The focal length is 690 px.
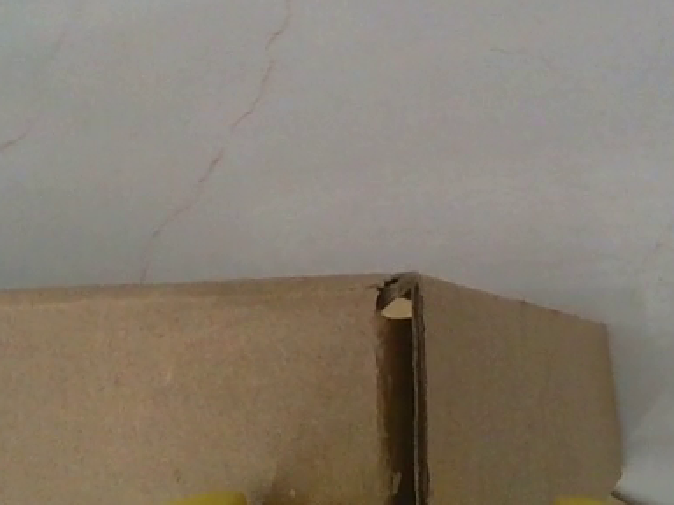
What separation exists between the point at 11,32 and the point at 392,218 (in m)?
0.24

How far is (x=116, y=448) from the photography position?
4.25 inches

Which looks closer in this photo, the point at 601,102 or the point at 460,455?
the point at 460,455

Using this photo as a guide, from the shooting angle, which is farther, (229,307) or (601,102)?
(601,102)

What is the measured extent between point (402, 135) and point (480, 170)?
0.03 metres

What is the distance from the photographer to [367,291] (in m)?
0.09

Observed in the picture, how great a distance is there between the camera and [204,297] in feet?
0.33

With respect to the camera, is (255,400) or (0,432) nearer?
(255,400)

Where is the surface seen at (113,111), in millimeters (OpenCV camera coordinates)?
(-103, -65, 331)

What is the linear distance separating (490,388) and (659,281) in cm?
13.1

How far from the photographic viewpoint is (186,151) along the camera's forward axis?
308 millimetres

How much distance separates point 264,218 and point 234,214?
0.050ft

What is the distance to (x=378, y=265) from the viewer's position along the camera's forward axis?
260 millimetres

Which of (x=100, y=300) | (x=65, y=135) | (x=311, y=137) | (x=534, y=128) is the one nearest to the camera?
(x=100, y=300)

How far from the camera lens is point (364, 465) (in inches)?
3.28

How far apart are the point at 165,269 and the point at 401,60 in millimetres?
137

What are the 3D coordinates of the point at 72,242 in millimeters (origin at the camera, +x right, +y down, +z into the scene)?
(-126, -4, 340)

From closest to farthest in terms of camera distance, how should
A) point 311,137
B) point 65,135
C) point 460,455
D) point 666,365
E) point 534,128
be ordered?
point 460,455 → point 666,365 → point 534,128 → point 311,137 → point 65,135

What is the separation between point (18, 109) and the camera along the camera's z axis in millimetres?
363

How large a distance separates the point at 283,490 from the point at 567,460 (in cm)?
8.3

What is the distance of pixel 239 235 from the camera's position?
29.2 centimetres

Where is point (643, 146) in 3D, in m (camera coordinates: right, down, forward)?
(0.099, -0.034, 0.217)

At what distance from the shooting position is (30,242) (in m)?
0.35
